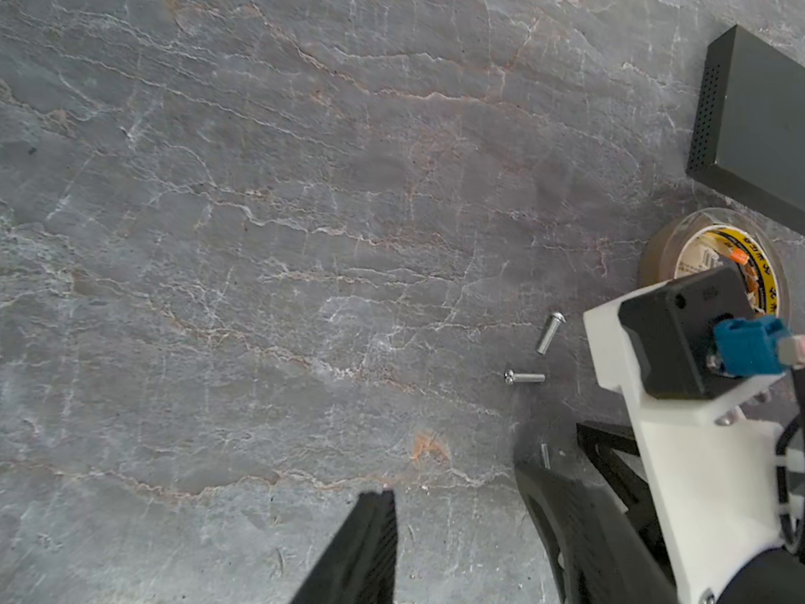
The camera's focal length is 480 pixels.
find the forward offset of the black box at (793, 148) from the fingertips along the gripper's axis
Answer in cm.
25.1 cm in the pointing direction.

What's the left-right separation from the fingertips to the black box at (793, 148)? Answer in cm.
Around 21.1 cm right.

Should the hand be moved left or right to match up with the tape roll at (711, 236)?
That's right.

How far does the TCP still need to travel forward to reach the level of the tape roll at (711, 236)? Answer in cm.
20.8 cm along the approach axis.

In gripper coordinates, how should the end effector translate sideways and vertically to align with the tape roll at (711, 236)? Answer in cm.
Move 14.7 cm right and 4.0 cm down.

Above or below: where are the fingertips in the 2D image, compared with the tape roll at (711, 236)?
The fingertips appear below the tape roll at (711, 236) in the 2D image.

